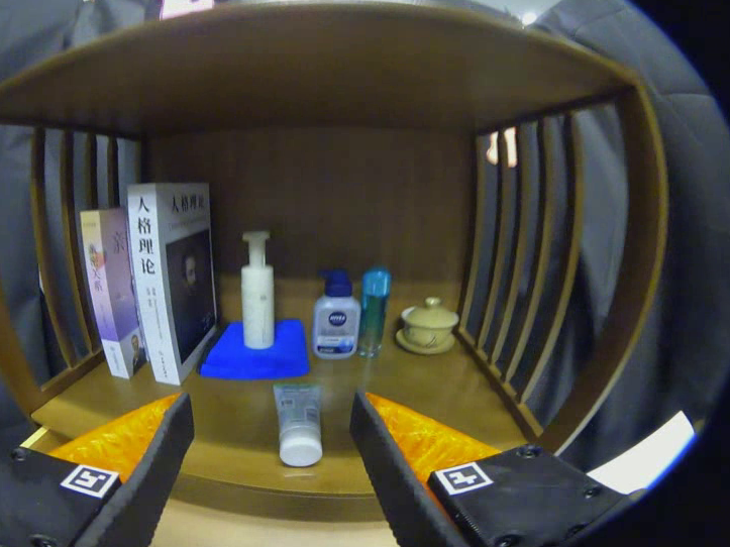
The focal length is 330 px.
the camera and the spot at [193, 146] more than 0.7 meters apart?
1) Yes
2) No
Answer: 2
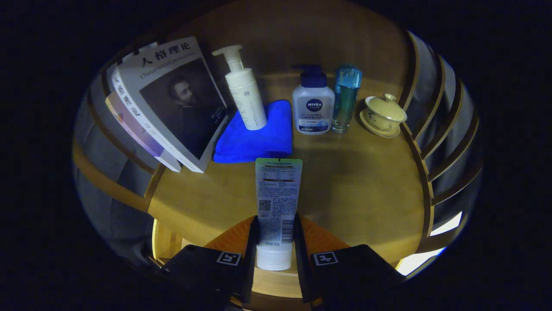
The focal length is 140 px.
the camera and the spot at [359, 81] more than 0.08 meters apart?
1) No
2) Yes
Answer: 2
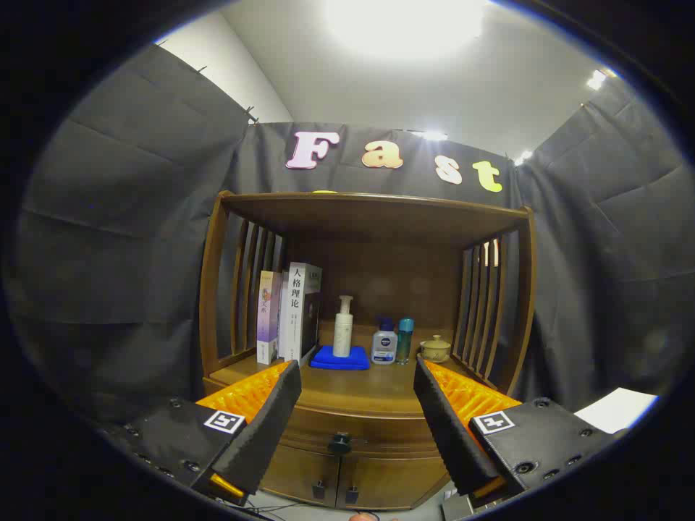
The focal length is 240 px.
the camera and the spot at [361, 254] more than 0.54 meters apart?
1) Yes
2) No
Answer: 1
